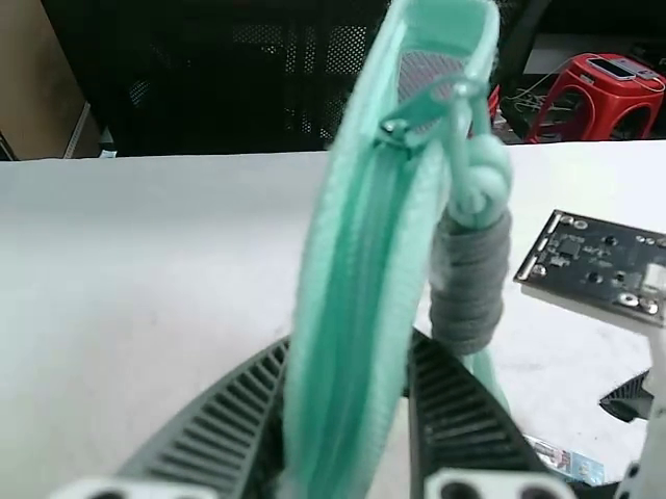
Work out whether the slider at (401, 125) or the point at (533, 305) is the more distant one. The point at (533, 305)
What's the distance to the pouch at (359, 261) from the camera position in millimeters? 99 mm
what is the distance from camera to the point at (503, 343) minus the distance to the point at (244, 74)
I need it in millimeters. -196 mm
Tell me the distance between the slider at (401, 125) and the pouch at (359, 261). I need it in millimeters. 30 mm
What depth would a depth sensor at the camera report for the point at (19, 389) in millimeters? 266 mm
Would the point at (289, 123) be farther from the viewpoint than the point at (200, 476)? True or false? True
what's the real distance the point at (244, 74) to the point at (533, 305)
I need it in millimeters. 370 mm
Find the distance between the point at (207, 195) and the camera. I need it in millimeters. 399 mm
